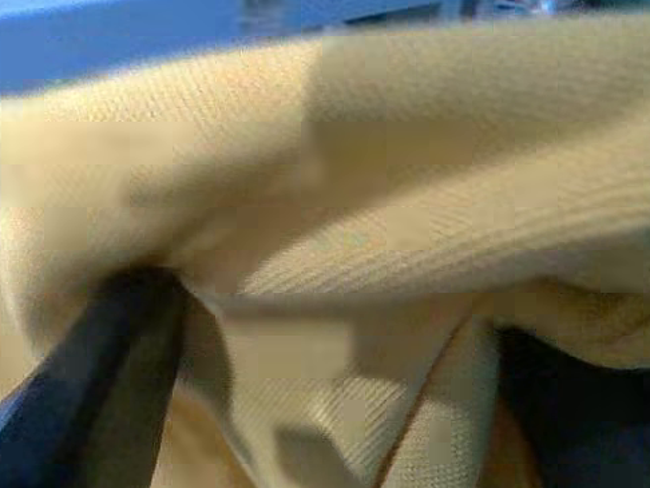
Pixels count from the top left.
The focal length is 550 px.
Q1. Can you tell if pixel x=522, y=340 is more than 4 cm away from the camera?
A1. Yes.

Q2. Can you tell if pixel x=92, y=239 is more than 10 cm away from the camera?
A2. No.

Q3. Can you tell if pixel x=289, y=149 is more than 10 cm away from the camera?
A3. No.

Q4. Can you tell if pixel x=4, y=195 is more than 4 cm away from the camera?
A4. Yes.

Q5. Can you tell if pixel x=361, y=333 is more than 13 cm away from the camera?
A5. No.

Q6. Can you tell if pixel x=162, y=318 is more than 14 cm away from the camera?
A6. No.

